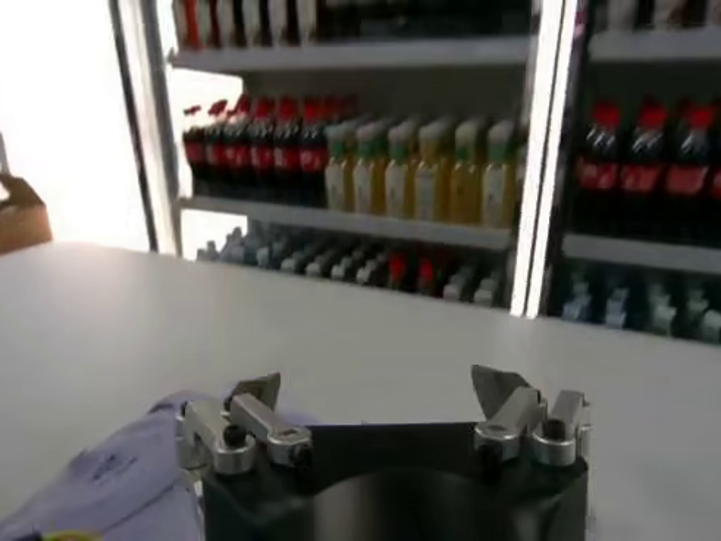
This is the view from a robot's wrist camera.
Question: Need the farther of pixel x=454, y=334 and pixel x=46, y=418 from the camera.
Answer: Pixel x=454, y=334

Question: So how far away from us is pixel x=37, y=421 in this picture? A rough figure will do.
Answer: About 314 millimeters

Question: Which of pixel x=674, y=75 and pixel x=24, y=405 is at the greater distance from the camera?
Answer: Pixel x=674, y=75

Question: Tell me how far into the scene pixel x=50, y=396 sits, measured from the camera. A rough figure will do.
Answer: About 337 millimeters

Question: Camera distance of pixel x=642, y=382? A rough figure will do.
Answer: About 328 millimeters

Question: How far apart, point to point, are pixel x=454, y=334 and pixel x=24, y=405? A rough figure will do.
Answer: About 313 millimeters

